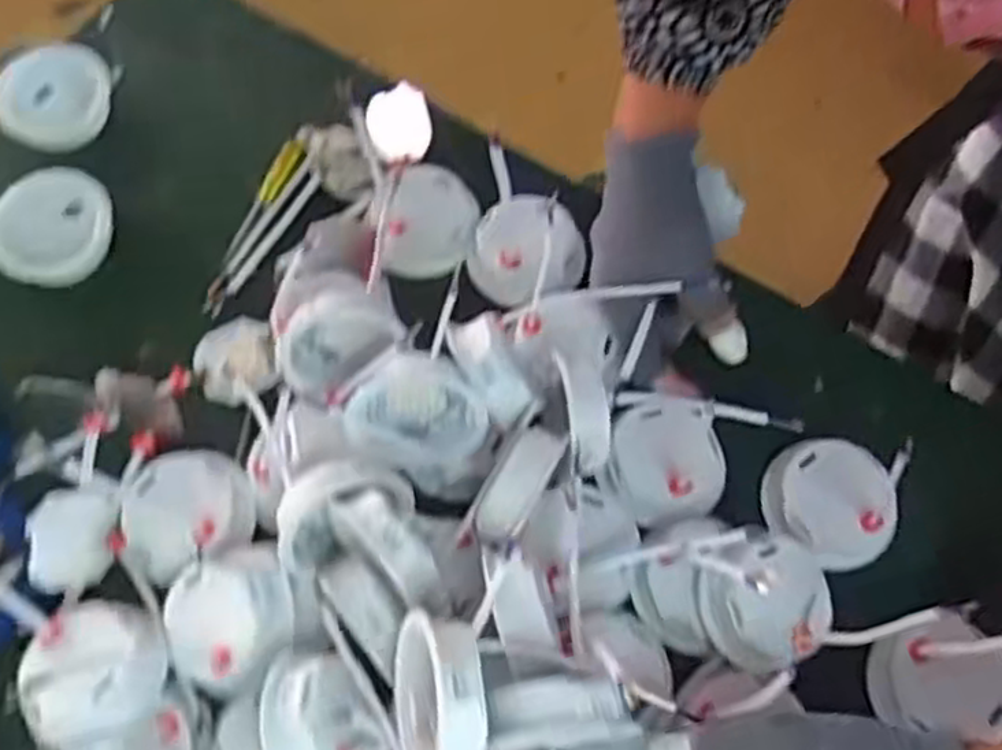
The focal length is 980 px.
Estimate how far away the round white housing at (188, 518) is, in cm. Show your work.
Endpoints: (126, 554), (251, 484)
True span ~ 7.7 cm
Span in pixels = sqrt((251 - 126)**2 + (554 - 484)**2) = 143 px
Depth = focal length * true span / span in pixels = 980 * 7.7 / 143 = 52.8 cm
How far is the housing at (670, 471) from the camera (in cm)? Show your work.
Endpoints: (663, 399), (662, 526)
True span ~ 7.0 cm
Span in pixels = sqrt((663 - 662)**2 + (526 - 399)**2) = 127 px
Depth = focal length * true span / span in pixels = 980 * 7.0 / 127 = 54.0 cm
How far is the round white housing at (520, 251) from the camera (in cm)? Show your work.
Endpoints: (466, 259), (586, 259)
True span ~ 7.4 cm
Span in pixels = 586 - 466 = 120 px
Depth = focal length * true span / span in pixels = 980 * 7.4 / 120 = 60.4 cm
